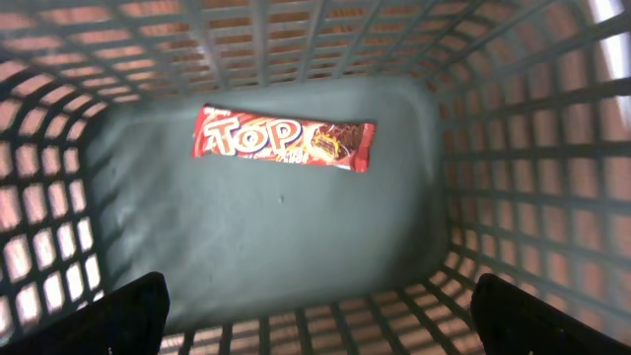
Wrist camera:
Depth-wise, which is further back, the surface at (261, 92) or the surface at (11, 286)? Reply in plain English.
=> The surface at (261, 92), it's more distant.
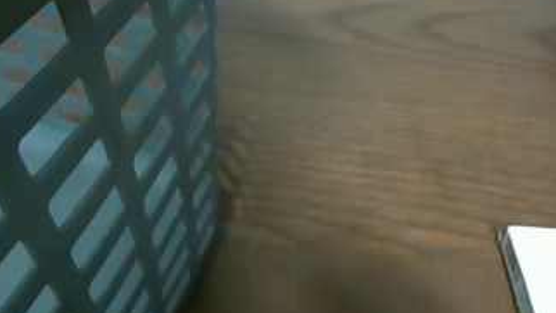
Depth-wise, which is further back, the surface at (194, 270) or the surface at (176, 11)? Reply in plain English.
=> The surface at (194, 270), it's more distant.
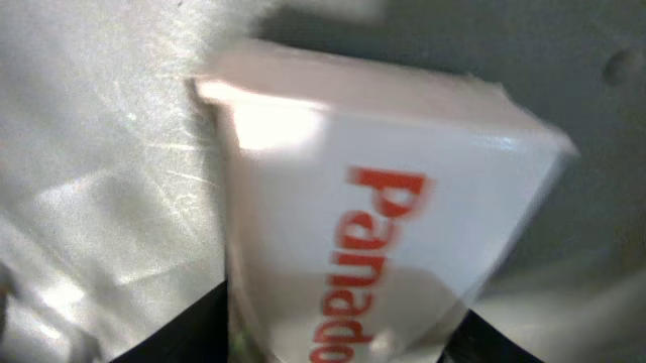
Depth-wise, which is further back, the surface at (440, 72) or the surface at (139, 307)? Reply in plain English.
=> The surface at (139, 307), it's more distant.
